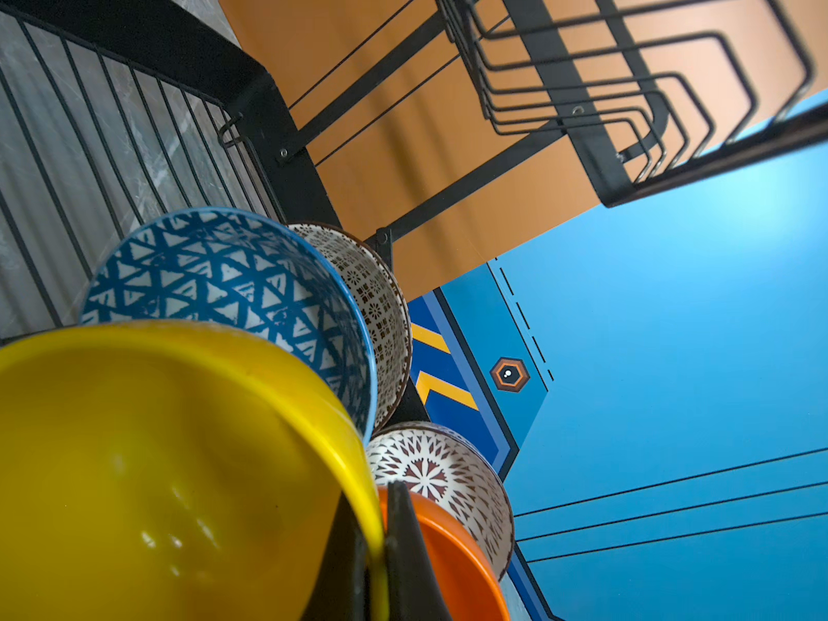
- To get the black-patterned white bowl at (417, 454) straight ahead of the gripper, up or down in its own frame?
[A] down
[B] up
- A
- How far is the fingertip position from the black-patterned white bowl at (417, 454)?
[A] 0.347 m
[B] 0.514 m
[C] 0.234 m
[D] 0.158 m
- D
